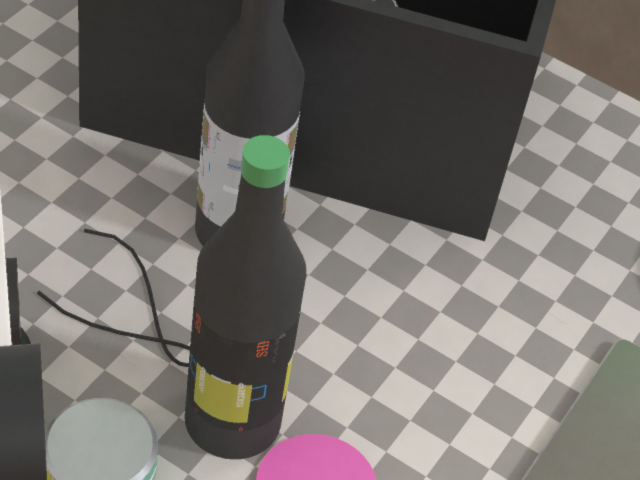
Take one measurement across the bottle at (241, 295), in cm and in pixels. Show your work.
True size ≈ 7.4 cm
Opposite edges: (195, 290), (301, 303)
Size in pixels = √((301 − 195)² + (303 − 290)²) = 107 px
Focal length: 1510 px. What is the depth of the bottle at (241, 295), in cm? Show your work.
Distance from the camera = focal length × true size / size in pixels = 1510 × 7.4 / 107 = 104.4 cm
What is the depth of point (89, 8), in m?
1.257
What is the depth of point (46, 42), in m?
1.433
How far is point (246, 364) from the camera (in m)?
1.062
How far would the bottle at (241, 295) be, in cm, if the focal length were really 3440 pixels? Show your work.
Distance from the camera = focal length × true size / size in pixels = 3440 × 7.4 / 107 = 237.9 cm
